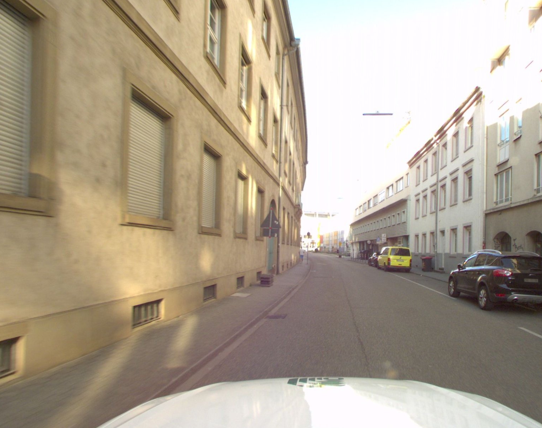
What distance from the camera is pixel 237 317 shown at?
7.33 metres

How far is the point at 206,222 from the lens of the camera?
9.48m

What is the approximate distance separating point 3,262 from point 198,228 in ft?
15.3

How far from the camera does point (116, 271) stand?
5.50m

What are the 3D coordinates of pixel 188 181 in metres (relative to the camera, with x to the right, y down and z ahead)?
(-1.75, -0.67, 7.94)

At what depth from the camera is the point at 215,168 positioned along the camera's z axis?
1013 centimetres

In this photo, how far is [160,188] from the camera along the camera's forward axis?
7138 millimetres

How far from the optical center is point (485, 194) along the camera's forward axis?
52.8 ft

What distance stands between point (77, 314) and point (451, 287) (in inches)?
447

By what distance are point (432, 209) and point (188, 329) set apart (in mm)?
23729

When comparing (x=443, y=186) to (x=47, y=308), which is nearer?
(x=47, y=308)

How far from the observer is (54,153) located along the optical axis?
14.7 ft

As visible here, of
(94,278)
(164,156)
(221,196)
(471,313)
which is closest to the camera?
(94,278)

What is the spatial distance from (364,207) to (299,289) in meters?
45.4

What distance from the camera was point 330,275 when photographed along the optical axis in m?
19.3

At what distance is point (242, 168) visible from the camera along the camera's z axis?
483 inches

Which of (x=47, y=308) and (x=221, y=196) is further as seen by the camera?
(x=221, y=196)

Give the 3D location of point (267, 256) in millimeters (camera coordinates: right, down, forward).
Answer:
(-98, 2041, 16362)

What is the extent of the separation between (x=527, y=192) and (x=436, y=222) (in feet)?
37.7

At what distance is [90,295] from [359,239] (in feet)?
180

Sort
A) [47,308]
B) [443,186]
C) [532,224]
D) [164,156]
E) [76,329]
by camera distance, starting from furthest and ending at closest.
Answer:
[443,186], [532,224], [164,156], [76,329], [47,308]

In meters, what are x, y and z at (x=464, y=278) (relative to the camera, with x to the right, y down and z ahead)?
(6.33, 2.08, 10.44)

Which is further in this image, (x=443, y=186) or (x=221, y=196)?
(x=443, y=186)
